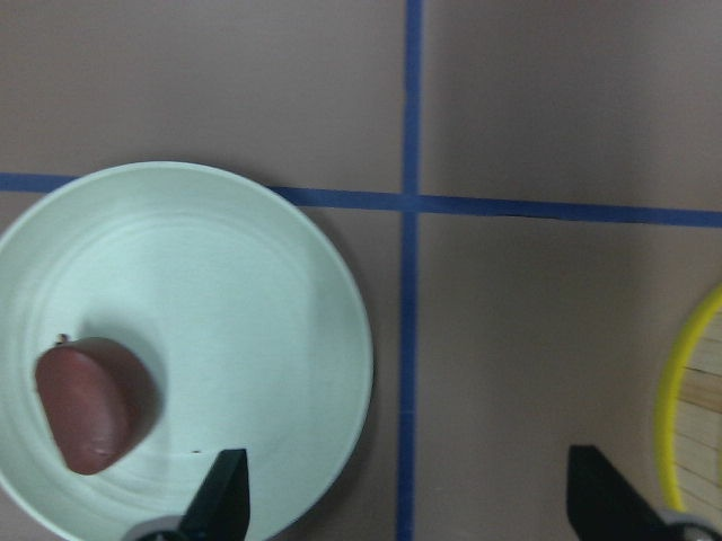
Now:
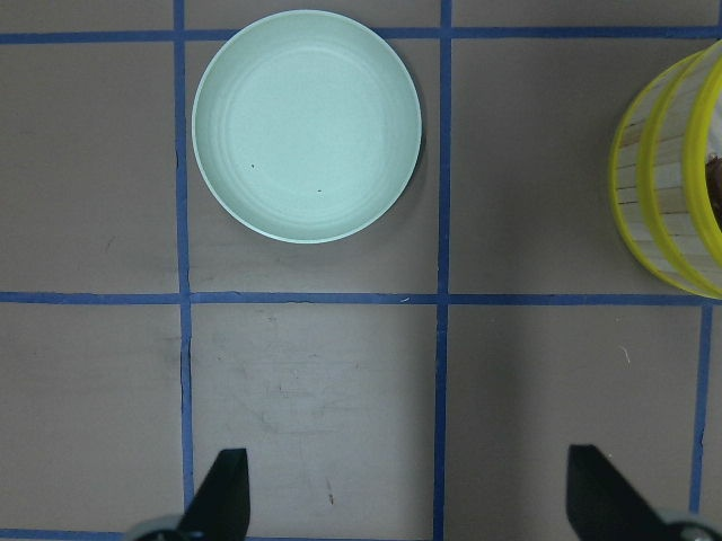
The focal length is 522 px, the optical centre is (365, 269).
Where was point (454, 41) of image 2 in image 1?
[420, 216]
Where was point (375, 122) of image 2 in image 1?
[294, 339]
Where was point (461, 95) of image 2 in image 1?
[433, 297]
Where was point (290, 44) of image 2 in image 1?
[155, 211]
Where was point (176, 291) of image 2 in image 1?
out of view
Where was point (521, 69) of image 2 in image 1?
[524, 261]
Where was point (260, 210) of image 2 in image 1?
[89, 487]
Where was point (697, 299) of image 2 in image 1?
out of view
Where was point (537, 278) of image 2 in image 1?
out of view
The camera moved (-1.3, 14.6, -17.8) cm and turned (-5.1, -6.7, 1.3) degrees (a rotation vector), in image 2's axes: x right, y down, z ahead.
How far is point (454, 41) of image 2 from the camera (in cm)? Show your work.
Match in image 1: (420, 216)
Lens distortion: small
Corrected for the turn = (420, 216) rotated by (5.1, 6.7, -1.3) degrees = (482, 165)
Parallax in y = 165 - 41 = 124 px
Pixels from centre = 165 - 269 = -104 px
Depth = (focal length × move down - pixels from centre × move ahead) / parallax = (522 × 14.6 - (-104) × (-17.8)) / 124 = (7621.2 - 1851.2) / 124 = 5770 / 124 = 46.5 cm
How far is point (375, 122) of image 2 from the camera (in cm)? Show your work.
Match in image 1: (294, 339)
Lens distortion: small
Corrected for the turn = (294, 339) rotated by (5.1, 6.7, -1.3) degrees = (357, 293)
Parallax in y = 293 - 122 = 171 px
Pixels from centre = 293 - 269 = 24 px
Depth = (focal length × move down - pixels from centre × move ahead) / parallax = (522 × 14.6 - 24 × (-17.8)) / 171 = (7621.2 - (-427.2)) / 171 = 8048.4 / 171 = 47.1 cm
